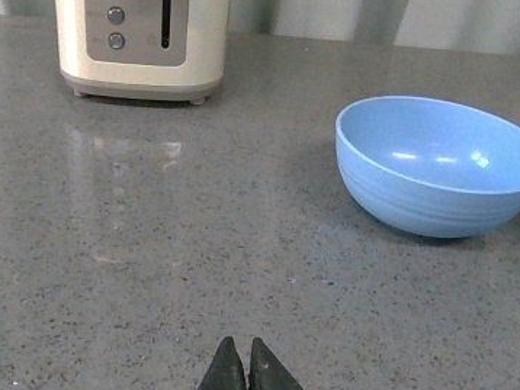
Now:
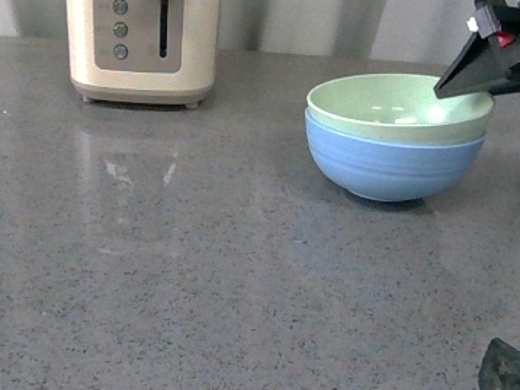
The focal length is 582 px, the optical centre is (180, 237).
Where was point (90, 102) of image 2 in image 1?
[82, 96]
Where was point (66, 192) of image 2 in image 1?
[49, 212]
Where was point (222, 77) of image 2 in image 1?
[232, 66]
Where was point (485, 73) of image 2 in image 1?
moved
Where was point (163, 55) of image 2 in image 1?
[165, 45]
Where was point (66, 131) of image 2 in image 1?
[53, 132]
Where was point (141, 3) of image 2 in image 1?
out of view
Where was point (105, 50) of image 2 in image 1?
[98, 38]
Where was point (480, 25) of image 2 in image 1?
moved
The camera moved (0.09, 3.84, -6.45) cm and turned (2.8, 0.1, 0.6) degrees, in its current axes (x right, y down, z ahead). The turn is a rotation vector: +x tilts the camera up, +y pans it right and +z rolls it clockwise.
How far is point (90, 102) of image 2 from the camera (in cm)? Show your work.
In image 1: (82, 96)
Lens distortion: small
With the camera's turn undone = (82, 96) rotated by (-2.8, -0.1, -0.6) degrees = (81, 127)
Parallax in y = 127 - 102 = 25 px
Pixels from centre = 127 - 237 = -110 px
Depth = (focal length × move down - pixels from centre × move ahead) / parallax = (582 × 3.84 - (-110) × (-6.45)) / 25 = (2234.88 - 709.5) / 25 = 1525.38 / 25 = 61.0 cm
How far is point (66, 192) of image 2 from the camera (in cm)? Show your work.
In image 1: (49, 212)
Lens distortion: small
With the camera's turn undone = (49, 212) rotated by (-2.8, -0.1, -0.6) degrees = (48, 242)
Parallax in y = 242 - 192 = 50 px
Pixels from centre = 242 - 237 = 5 px
Depth = (focal length × move down - pixels from centre × move ahead) / parallax = (582 × 3.84 - 5 × (-6.45)) / 50 = (2234.88 - (-32.25)) / 50 = 2267.13 / 50 = 45.3 cm
